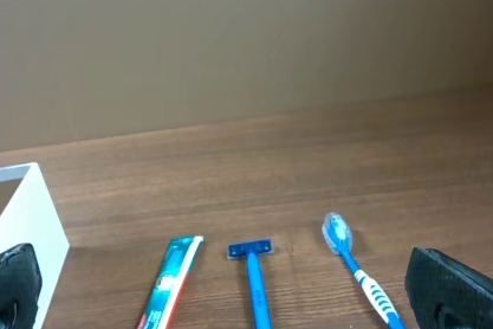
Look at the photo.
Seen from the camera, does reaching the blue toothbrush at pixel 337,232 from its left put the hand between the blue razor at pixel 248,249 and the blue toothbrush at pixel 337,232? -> Yes.
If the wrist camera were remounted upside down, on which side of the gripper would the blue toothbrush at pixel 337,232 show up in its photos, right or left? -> Left.
